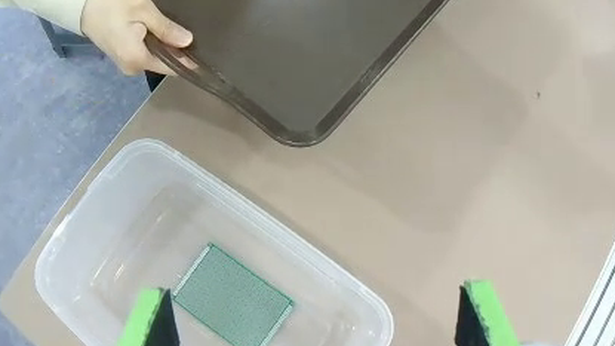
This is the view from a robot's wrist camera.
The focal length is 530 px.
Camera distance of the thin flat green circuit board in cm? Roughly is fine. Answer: Approximately 57 centimetres
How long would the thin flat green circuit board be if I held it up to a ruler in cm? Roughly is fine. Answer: Approximately 12 centimetres
